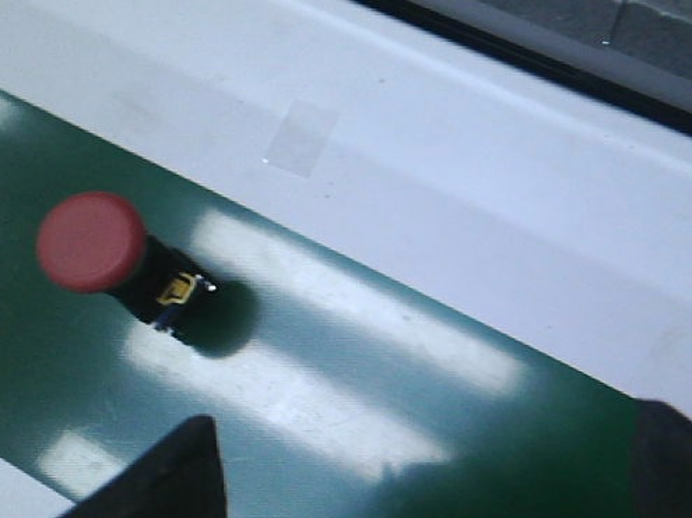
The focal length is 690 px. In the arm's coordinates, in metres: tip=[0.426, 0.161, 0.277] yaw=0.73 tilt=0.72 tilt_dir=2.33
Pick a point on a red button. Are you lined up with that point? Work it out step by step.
Red button: pixel (91, 240)
Where the gripper would land if it went straight down: (447, 506)
Gap right in the picture: about -0.108 m
Gap up in the picture: about 0.076 m
Picture right, in the arm's axes = (cos(yaw), sin(yaw)) = (cos(0.73), sin(0.73)) = (0.745, 0.667)
Picture up, in the arm's axes = (-sin(yaw), cos(yaw)) = (-0.667, 0.745)
Move = gap right * picture right + gap up * picture up = -0.108 * (0.745, 0.667) + 0.076 * (-0.667, 0.745) = (-0.131, -0.015) m
New position = tip + move = (0.426, 0.161) + (-0.131, -0.015) = (0.295, 0.146) m
Length of the move = sqrt((-0.131)^2 + (-0.015)^2) = 0.132 m
Lined up (within 0.02 m)? 0.132 >= 0.02, so no
